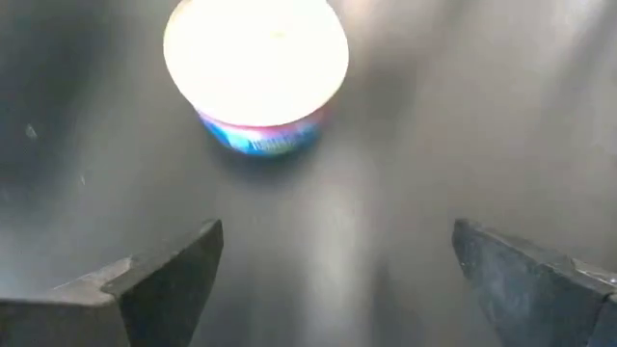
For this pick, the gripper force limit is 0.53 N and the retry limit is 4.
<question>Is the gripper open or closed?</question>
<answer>The gripper is open.</answer>
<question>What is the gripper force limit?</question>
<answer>The gripper force limit is 0.53 N.</answer>
<question>Does the gap between the lens and the blue side label at pixel 258,142 exceed 9.5 centimetres? Reply YES or NO.</question>
<answer>YES</answer>
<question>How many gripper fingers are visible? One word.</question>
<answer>Two</answer>
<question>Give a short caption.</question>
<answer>Gripper above a small round container</answer>
